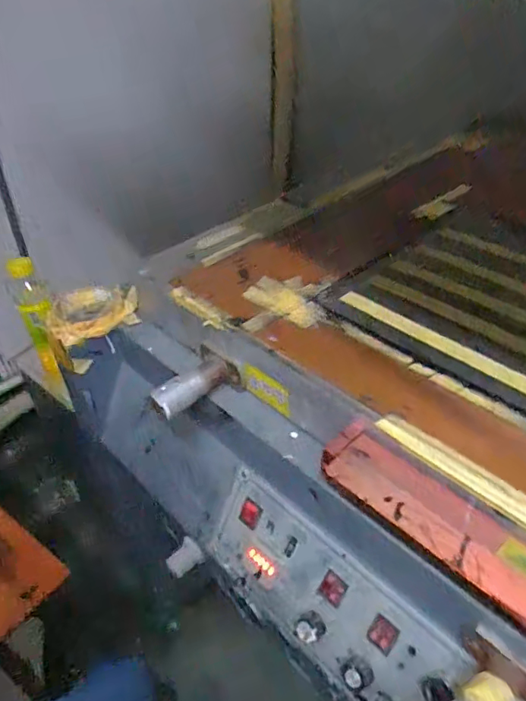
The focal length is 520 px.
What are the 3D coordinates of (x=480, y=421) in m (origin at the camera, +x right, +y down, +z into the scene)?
(0.184, 0.060, 0.440)

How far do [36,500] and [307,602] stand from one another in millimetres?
1188

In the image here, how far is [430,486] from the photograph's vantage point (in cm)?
40.2

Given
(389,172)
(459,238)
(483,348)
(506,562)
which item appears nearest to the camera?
(506,562)

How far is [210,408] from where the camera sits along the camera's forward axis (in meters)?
0.57

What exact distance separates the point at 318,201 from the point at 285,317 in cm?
23.0

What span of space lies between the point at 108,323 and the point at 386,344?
351mm

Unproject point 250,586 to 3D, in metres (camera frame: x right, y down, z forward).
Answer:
(-0.013, 0.259, 0.569)

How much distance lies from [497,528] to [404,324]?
8.87 inches

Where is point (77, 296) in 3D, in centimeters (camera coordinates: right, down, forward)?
(-24.8, -7.2, 70.3)

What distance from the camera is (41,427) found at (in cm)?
156.8

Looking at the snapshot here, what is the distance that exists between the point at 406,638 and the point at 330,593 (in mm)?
79

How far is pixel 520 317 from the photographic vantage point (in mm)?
559

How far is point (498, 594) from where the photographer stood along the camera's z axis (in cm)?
34.2

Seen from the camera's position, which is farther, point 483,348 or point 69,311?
point 69,311

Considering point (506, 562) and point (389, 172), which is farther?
point (389, 172)

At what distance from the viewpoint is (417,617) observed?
46.0 centimetres

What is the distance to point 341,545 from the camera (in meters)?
0.50

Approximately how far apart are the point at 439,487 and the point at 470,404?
8.7cm

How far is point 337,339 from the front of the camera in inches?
20.28

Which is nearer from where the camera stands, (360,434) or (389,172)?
(360,434)

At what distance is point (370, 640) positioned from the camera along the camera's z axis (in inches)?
18.74

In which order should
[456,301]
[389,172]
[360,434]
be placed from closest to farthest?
[360,434], [456,301], [389,172]
